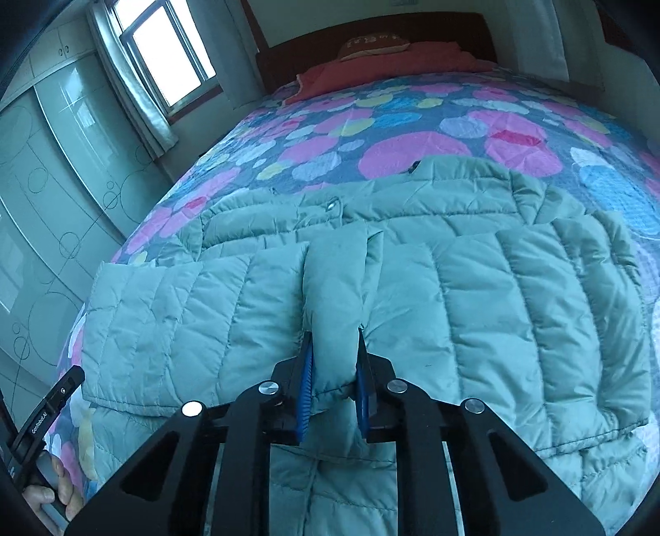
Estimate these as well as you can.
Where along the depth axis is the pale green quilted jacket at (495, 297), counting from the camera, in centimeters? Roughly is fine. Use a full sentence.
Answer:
From where the picture was taken, the pale green quilted jacket at (495, 297) is about 13 cm away.
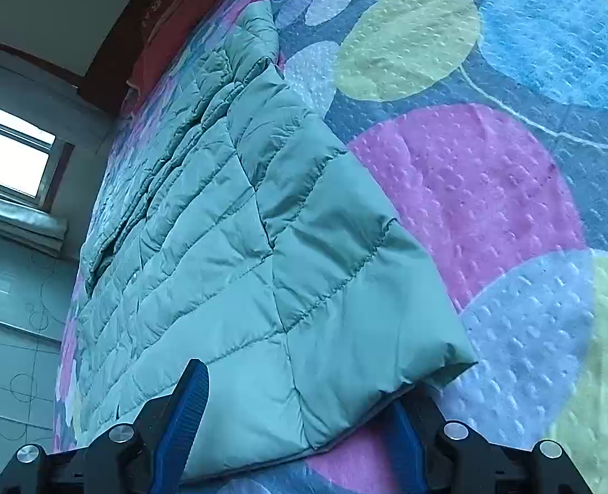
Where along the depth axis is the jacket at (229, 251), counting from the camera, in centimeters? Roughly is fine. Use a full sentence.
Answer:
From where the picture was taken, the jacket at (229, 251) is about 19 cm away.
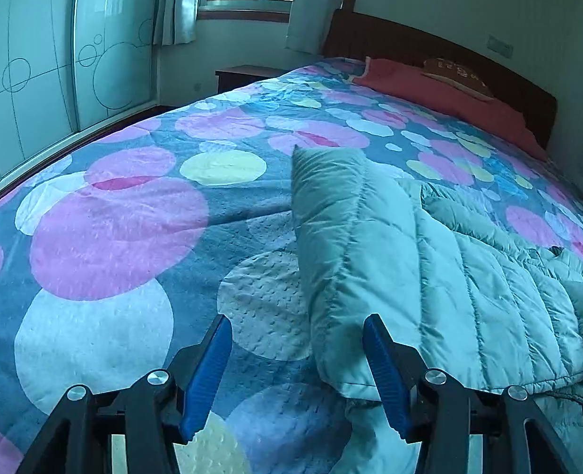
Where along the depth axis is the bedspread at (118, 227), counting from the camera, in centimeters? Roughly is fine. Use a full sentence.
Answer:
From where the picture was taken, the bedspread at (118, 227) is about 22 cm away.
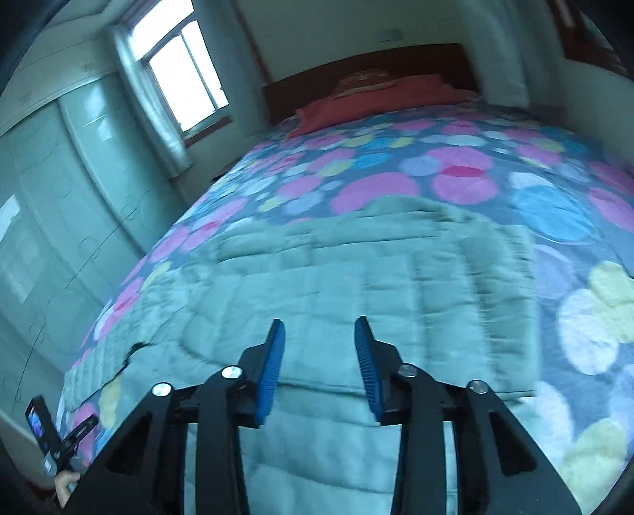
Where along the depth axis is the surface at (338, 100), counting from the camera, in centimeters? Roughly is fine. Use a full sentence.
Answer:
From where the picture was taken, the surface at (338, 100) is about 106 cm away.
